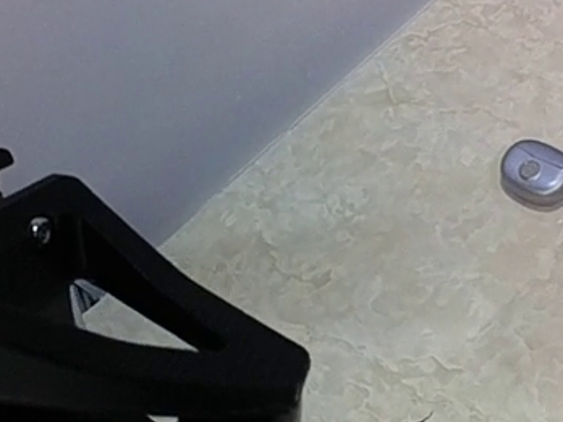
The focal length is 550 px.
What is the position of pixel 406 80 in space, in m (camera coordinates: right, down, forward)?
(0.131, -0.134, 0.552)

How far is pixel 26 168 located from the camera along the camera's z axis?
0.515 metres

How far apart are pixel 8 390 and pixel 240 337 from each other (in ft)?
0.143

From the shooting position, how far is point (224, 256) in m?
0.545

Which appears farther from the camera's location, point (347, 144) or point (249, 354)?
point (347, 144)

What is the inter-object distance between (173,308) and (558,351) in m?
0.325

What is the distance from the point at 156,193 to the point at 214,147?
8.4cm

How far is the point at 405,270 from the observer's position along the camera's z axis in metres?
0.438

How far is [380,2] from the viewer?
24.67 inches

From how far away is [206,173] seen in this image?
0.631m

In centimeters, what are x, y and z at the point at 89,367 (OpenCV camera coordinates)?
(-3.2, 2.7, 8.6)

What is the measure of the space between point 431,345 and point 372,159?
196mm

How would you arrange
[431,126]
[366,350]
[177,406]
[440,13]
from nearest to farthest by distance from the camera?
[177,406], [366,350], [431,126], [440,13]

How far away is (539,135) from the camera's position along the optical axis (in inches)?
17.26

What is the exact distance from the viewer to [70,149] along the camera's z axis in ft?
1.742

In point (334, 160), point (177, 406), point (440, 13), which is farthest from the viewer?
point (440, 13)

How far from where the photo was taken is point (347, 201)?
19.90 inches

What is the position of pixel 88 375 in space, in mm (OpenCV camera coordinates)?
(-32, 28, 86)

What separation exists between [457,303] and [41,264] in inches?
13.52

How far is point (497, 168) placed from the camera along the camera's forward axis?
444mm

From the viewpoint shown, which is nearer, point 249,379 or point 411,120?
point 249,379

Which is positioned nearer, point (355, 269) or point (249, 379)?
point (249, 379)

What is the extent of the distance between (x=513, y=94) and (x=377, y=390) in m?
0.292
